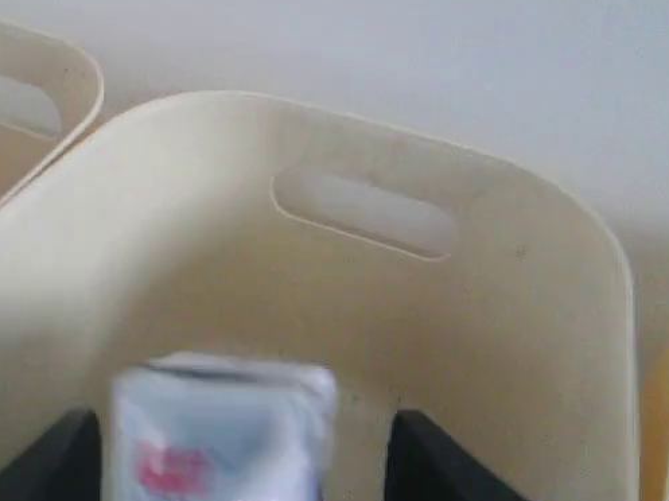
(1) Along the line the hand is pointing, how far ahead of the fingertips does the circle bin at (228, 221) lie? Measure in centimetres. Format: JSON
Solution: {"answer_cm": 18.4}
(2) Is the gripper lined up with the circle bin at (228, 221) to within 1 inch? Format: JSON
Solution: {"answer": true}
